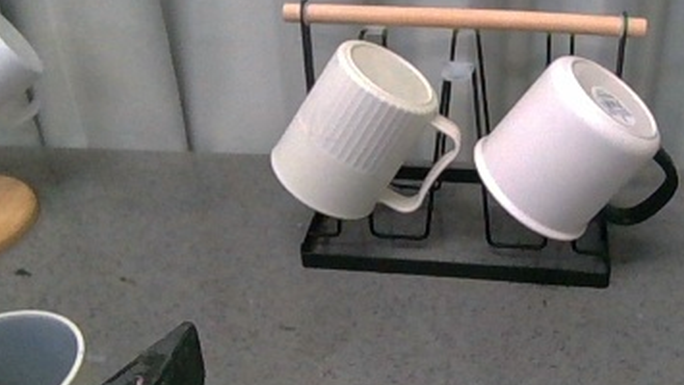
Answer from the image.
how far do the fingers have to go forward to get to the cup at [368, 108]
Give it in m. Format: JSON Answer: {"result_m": 0.358}
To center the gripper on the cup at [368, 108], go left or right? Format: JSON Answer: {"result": "left"}
